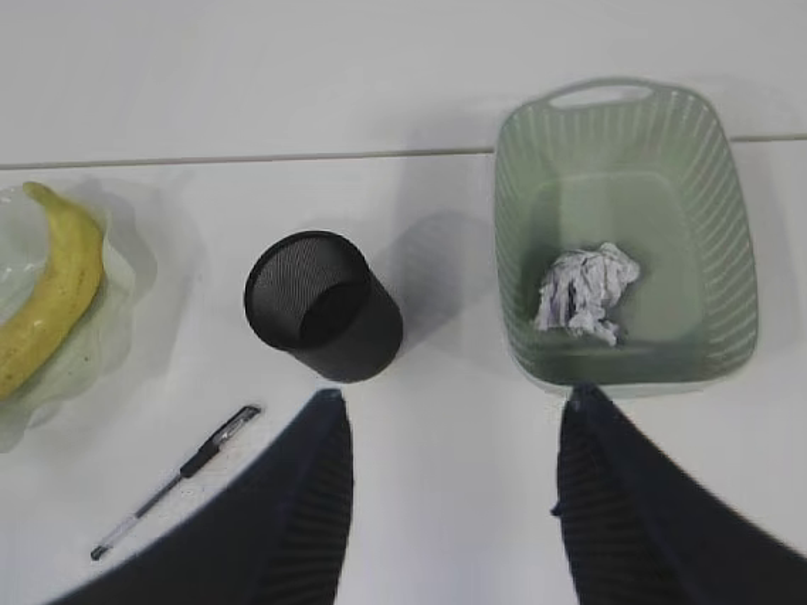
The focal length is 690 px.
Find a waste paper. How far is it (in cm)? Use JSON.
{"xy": [585, 291], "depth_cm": 47.8}
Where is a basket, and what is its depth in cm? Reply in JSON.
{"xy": [738, 259], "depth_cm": 44.3}
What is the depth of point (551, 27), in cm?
60.7
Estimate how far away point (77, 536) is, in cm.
51.1
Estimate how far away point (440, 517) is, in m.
0.47
